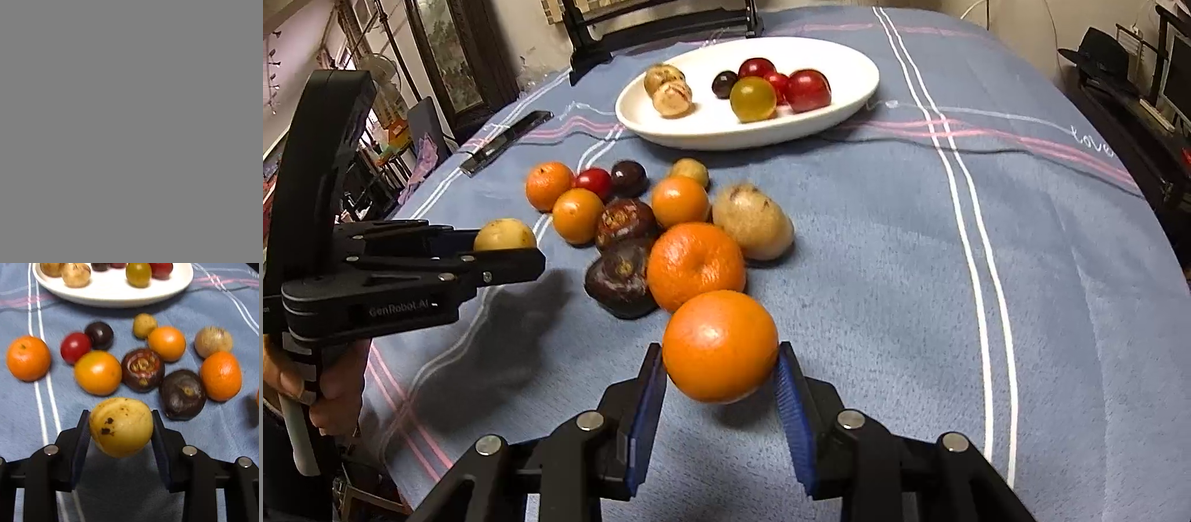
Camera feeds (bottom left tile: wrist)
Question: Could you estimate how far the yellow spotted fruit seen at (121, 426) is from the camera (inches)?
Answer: 3.8 inches.

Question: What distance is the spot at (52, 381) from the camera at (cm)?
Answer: 17.1 centimetres.

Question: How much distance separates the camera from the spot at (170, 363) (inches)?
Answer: 7.6 inches.

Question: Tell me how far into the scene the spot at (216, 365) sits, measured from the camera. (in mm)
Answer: 152 millimetres.

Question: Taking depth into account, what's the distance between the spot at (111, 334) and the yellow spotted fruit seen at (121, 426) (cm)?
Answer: 11.5 centimetres.

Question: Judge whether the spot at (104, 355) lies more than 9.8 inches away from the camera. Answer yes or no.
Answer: No.

